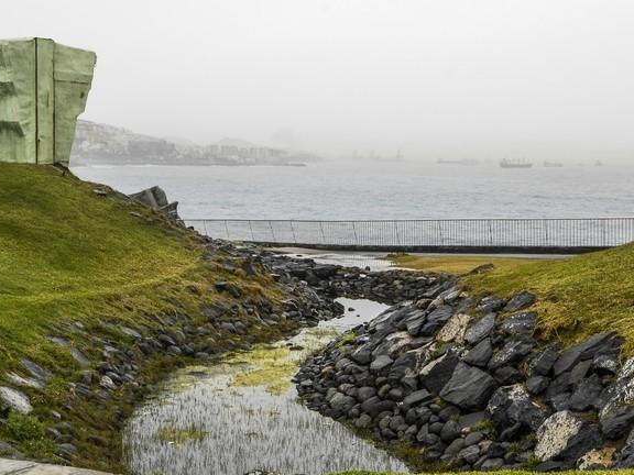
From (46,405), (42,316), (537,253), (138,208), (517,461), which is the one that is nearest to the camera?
(517,461)

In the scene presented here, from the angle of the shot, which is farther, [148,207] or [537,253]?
[537,253]

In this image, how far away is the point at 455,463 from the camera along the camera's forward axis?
13.6 m

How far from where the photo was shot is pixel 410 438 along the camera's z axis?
50.4ft

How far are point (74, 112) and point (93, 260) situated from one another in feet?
40.5

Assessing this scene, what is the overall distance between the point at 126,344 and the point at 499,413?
11684 millimetres

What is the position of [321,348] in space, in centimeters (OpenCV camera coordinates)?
(17, 379, 2509)

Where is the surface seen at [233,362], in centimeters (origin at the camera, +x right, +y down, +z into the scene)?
(-263, 396, 2324)

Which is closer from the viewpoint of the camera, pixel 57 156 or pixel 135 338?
pixel 135 338

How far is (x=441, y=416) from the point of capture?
1512cm

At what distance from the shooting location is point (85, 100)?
37631 mm

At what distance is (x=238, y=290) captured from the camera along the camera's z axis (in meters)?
30.1

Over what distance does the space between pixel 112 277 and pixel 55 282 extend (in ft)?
9.38

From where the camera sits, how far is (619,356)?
43.0 feet

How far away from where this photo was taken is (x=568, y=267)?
1983 cm

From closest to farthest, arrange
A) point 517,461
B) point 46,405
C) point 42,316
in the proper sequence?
point 517,461, point 46,405, point 42,316

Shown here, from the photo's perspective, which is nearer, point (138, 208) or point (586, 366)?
point (586, 366)

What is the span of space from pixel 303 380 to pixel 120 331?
568 centimetres

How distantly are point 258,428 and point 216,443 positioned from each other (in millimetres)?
1360

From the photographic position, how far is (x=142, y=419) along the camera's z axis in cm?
1710

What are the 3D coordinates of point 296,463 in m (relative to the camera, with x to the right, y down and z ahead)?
(-0.40, 4.46, 14.48)

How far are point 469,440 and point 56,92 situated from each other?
29442 mm

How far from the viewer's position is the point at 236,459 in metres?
14.6
